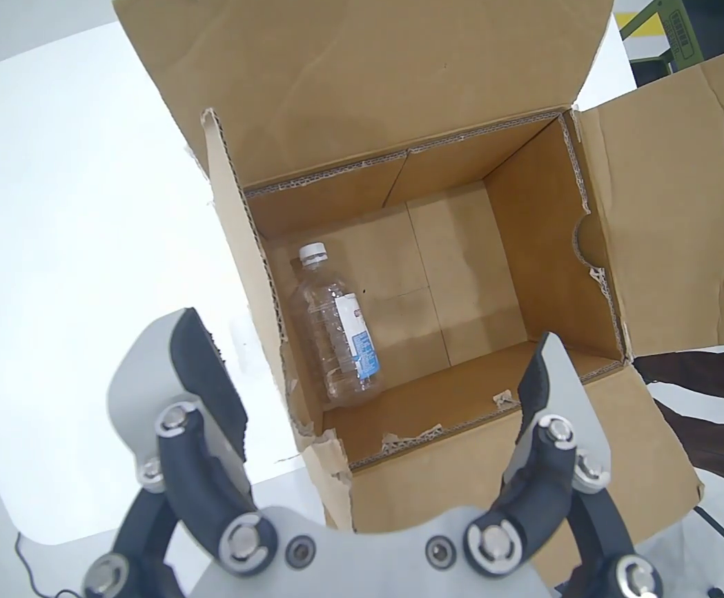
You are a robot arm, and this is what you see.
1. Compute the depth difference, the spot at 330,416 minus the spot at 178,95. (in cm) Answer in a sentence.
Compared with the spot at 178,95, the spot at 330,416 is farther from the lens by 17.5 centimetres.
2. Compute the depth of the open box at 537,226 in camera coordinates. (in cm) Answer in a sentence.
The camera sees the open box at 537,226 at a depth of 36.0 centimetres.
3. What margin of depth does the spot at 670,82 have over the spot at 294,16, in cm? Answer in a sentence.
The difference in camera distance, the spot at 670,82 minus the spot at 294,16, is 6.4 centimetres.
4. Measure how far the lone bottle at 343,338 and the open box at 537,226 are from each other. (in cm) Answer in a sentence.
The actual distance between the lone bottle at 343,338 and the open box at 537,226 is close to 24.6 centimetres.
